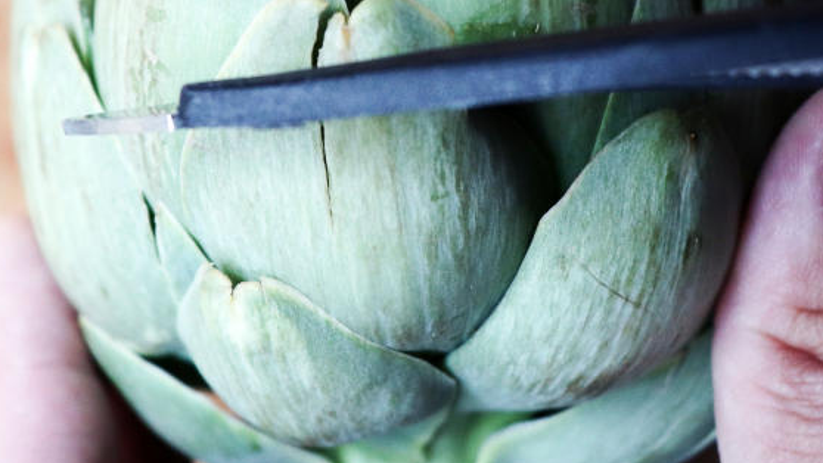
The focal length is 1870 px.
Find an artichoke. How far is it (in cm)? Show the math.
Position in the image: (401, 220)
Edge pixels: (30, 208), (767, 143)
Size in pixels = √((767 - 30)² + (208 - 143)²) = 740 px
Actual size ≈ 8.5 cm
Depth = focal length · actual size / size in pixels = 1870 · 8.5 / 740 = 21.5 cm
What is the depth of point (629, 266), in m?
0.212
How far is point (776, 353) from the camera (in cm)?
22.6
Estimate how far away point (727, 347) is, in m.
0.229
